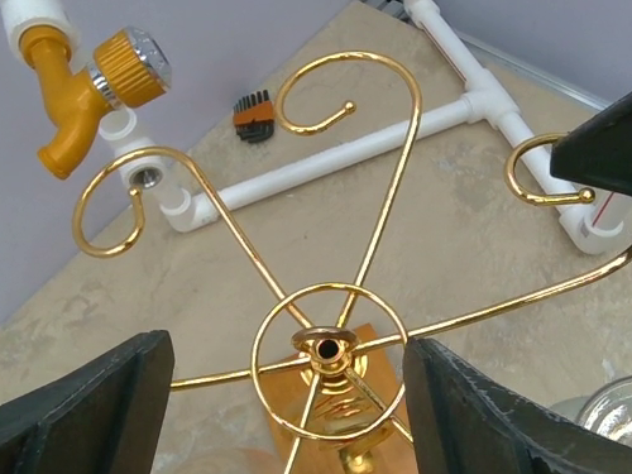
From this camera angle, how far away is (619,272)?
0.518m

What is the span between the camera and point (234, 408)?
0.503m

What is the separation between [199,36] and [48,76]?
0.990 feet

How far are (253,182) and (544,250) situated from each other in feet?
1.006

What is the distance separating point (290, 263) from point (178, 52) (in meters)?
0.250

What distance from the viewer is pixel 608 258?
0.527 m

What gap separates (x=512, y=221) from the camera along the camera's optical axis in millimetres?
558

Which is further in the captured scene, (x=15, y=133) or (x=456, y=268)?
(x=456, y=268)

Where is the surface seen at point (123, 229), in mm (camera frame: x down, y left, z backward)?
(-9, 218, -612)

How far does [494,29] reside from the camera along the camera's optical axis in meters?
0.697

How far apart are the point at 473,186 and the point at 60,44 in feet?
1.372

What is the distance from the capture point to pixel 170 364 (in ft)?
0.472

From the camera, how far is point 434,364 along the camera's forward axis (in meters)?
0.108

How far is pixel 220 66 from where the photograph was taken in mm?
625

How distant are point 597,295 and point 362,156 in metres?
0.273

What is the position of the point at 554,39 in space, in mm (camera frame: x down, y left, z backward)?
(-235, -284, -649)

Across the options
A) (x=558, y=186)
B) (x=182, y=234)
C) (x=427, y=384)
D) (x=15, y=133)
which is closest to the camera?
(x=427, y=384)

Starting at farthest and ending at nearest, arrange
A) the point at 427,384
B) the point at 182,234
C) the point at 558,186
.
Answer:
the point at 182,234 → the point at 558,186 → the point at 427,384

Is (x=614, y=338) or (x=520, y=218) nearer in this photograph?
(x=614, y=338)

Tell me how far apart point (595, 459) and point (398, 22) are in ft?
2.365

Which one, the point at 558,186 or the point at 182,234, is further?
the point at 182,234

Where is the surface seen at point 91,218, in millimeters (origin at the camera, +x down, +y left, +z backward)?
(-21, 248, -598)

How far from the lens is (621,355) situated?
1.583ft
